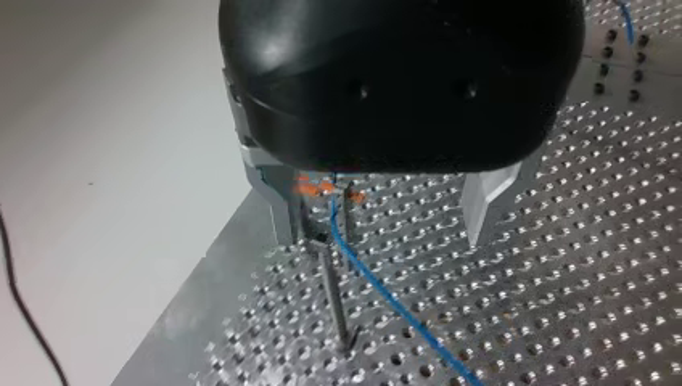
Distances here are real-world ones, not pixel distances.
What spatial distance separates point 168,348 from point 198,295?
1.68 inches

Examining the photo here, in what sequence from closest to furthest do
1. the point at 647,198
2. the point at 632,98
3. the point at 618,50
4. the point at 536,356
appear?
the point at 536,356, the point at 647,198, the point at 632,98, the point at 618,50

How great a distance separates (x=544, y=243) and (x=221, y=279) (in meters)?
0.247

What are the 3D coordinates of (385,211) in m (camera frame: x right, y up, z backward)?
(0.033, -0.006, -0.401)

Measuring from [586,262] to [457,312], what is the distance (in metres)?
0.104

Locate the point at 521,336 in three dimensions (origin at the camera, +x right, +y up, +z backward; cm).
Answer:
(11.8, -8.9, -32.8)

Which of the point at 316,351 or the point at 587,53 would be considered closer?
the point at 316,351

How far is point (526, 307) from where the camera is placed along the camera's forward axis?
0.340 metres

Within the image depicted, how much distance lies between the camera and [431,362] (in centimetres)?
32.2

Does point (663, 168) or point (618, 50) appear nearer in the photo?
point (663, 168)

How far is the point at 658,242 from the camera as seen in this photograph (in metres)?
0.362

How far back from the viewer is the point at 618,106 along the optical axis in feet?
1.482

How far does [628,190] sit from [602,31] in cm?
21.7

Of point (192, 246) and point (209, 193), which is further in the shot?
point (209, 193)

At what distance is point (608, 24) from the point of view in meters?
0.529

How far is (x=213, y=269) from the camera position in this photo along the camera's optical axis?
380 mm

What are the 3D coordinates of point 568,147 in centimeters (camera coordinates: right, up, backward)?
(19.5, 4.9, -42.9)

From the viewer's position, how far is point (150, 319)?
0.366 m

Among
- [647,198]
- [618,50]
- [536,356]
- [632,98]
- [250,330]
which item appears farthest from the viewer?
[618,50]

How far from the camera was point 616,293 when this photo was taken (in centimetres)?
34.1

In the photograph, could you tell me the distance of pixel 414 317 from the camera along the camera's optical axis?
0.341m

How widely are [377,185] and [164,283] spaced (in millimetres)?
189

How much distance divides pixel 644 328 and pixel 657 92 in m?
0.249
